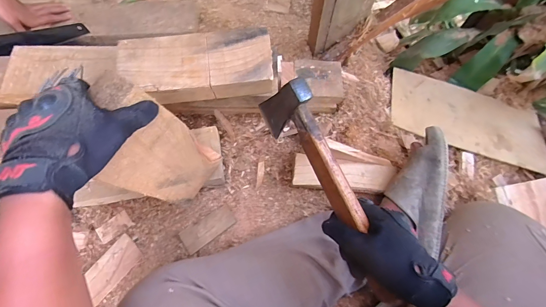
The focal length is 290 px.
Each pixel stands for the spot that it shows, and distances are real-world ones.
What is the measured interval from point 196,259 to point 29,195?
0.915 feet

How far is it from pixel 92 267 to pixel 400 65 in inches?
34.94

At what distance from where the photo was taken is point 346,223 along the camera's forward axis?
40.1 cm

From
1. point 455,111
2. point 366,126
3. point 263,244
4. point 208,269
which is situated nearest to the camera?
point 208,269

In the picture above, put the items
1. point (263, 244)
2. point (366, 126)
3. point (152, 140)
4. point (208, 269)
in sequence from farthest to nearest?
1. point (366, 126)
2. point (263, 244)
3. point (208, 269)
4. point (152, 140)

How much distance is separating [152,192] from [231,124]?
269mm

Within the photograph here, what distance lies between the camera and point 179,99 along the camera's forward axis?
0.542 meters

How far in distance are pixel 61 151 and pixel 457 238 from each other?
23.35 inches

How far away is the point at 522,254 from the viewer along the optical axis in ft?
1.522

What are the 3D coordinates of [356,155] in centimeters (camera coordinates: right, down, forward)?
(16.1, 0.4, 57.7)

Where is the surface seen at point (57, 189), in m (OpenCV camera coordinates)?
(-0.178, 0.030, 0.235)

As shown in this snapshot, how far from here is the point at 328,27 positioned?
61.9cm

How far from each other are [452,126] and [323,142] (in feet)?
1.694

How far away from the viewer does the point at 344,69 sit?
782 mm

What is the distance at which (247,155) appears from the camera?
63.9 cm

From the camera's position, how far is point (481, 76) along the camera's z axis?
83.7 cm

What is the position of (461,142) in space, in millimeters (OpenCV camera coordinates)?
(450, -26, 730)

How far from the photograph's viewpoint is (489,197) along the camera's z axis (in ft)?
2.191

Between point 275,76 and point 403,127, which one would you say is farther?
point 403,127

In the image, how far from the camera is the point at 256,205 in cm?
61.1

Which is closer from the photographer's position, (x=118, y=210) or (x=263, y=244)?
(x=263, y=244)

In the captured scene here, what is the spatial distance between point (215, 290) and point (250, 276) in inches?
2.33

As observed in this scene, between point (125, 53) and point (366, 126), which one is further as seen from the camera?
point (366, 126)
